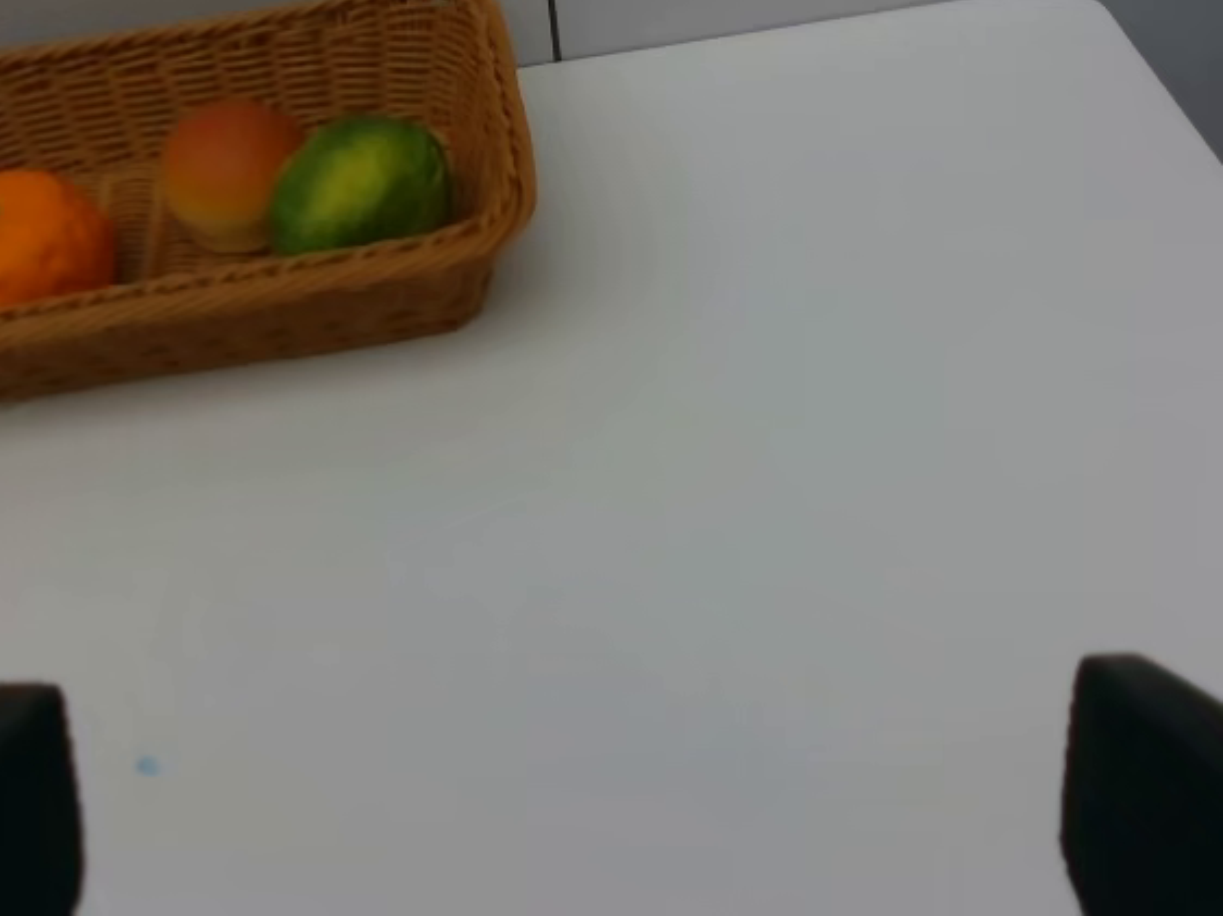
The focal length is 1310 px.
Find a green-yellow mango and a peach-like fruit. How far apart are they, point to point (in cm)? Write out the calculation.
Green-yellow mango: pixel (357, 186), depth ≈ 50.2 cm
Peach-like fruit: pixel (225, 166), depth ≈ 54.3 cm
Gap in the image plane ≈ 6.1 cm
Depth gap = 54.3 − 50.2 = 4.1 cm
Distance = √(gap in the image plane² + depth gap²) = √(6.1² + 4.1²) = 7.3 cm
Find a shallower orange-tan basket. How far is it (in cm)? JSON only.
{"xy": [159, 318], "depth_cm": 47.6}
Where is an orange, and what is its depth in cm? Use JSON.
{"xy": [16, 236], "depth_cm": 50.6}
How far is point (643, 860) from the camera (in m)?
0.382
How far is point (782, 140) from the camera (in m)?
0.606
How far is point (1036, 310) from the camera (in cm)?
51.2
